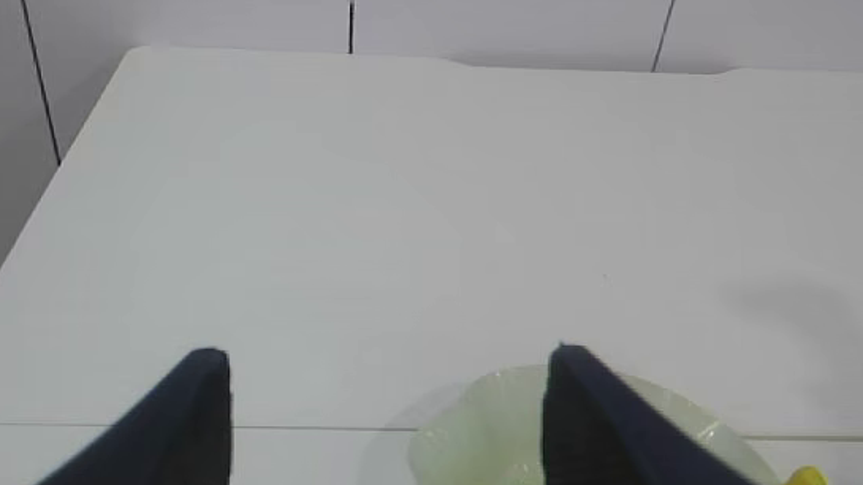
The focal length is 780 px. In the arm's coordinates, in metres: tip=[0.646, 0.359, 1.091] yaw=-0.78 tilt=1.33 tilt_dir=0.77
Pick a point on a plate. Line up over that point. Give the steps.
Plate: at (499, 479)
Where the gripper would land: below the image
Gap right in the image: about 0.099 m
Gap up in the image: about 0.215 m
Image right, in the arm's axes = (cos(yaw), sin(yaw)) = (cos(-0.78), sin(-0.78)) = (0.711, -0.703)
Image up, in the arm's axes = (-sin(yaw), cos(yaw)) = (0.703, 0.711)
Move = gap right * image right + gap up * image up = 0.099 * (0.711, -0.703) + 0.215 * (0.703, 0.711) = (0.222, 0.083) m
Target = tip + move = (0.646, 0.359) + (0.222, 0.083) = (0.868, 0.442) m
Distance to move = sqrt(0.222^2 + 0.083^2) = 0.237 m
Lined up already (within 0.02 m)? 0.237 >= 0.02, so no
